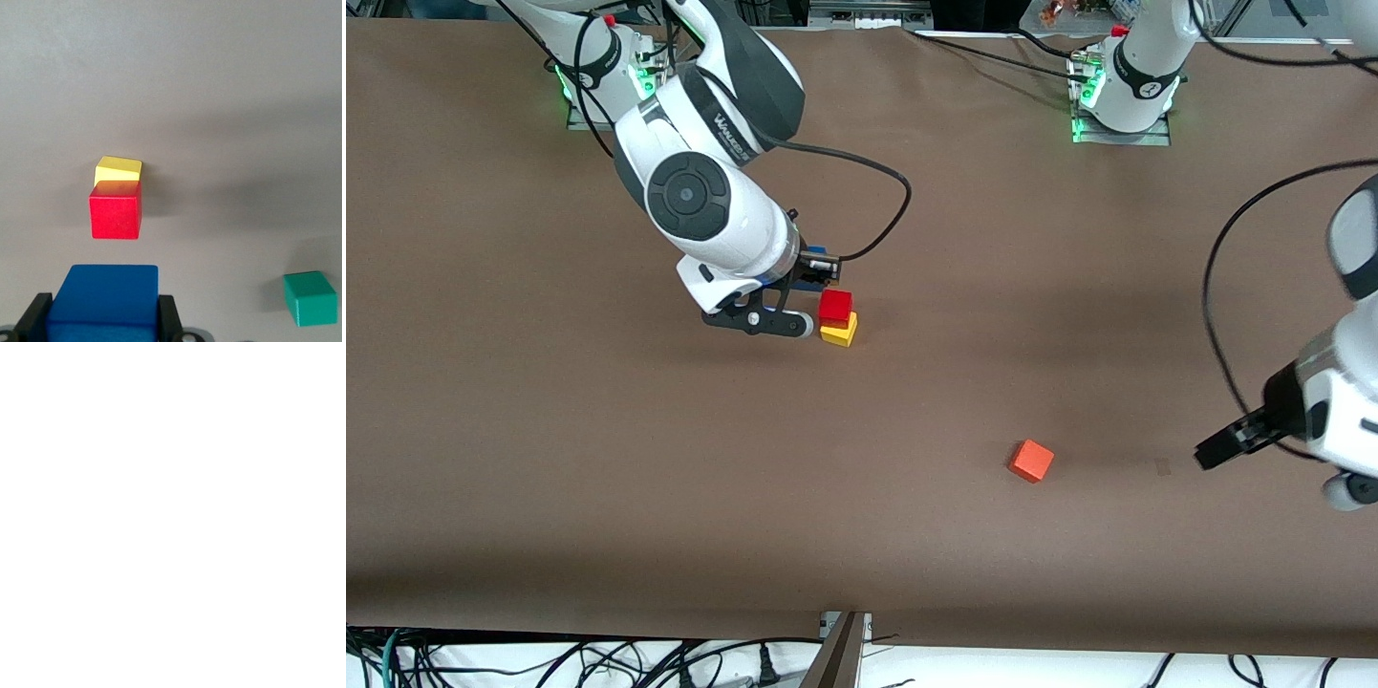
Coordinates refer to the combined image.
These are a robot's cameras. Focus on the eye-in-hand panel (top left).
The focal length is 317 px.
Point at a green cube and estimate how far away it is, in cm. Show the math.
Pixel: (310, 298)
Opposite edges: (308, 272), (313, 326)
Span in pixels = sqrt((313 - 308)^2 + (326 - 272)^2) = 54 px
Real span: about 6.8 cm
Distance = focal length * real span / span in pixels = 317 * 6.8 / 54 = 39.9 cm
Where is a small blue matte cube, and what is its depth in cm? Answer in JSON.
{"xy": [102, 314], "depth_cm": 14.0}
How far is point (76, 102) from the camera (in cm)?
37.5
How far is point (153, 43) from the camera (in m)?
0.342
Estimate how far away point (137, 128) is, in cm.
38.0
